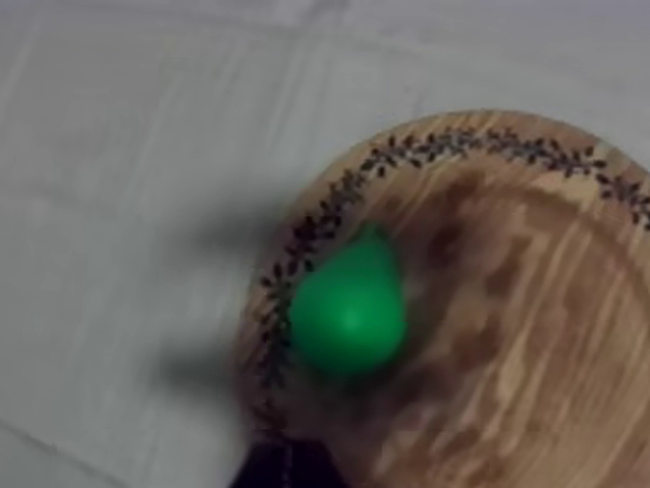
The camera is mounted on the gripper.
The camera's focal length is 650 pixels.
The distance from the camera to the pear at column 345, row 306 is 34.0 centimeters.
Straight-line distance, the pear at column 345, row 306 to the round wooden board at column 525, row 445: 14.0 centimeters.
The real width of the pear at column 345, row 306 is roughly 7.1 centimeters.
Along the camera's viewing axis, the round wooden board at column 525, row 445 is 37.0 centimeters out.
